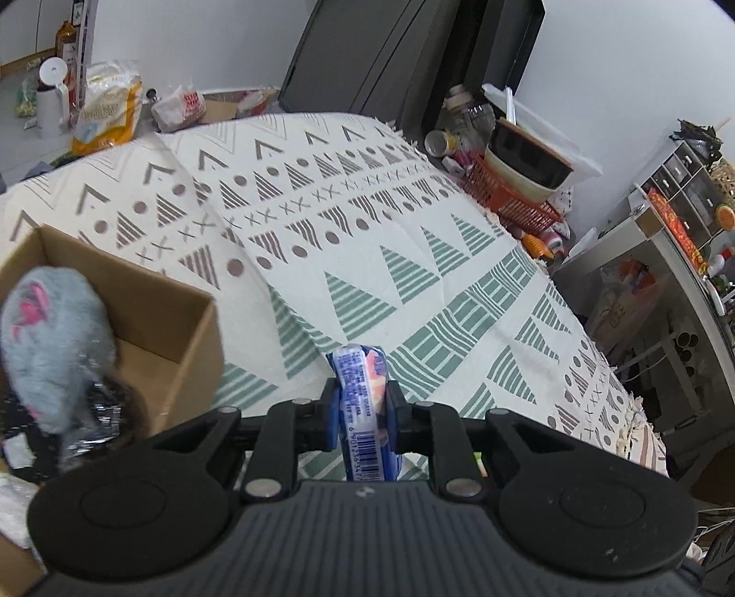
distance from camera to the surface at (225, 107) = 1.134 m
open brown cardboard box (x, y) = (184, 331)
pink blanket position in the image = no pink blanket in view
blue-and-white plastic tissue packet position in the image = (363, 404)
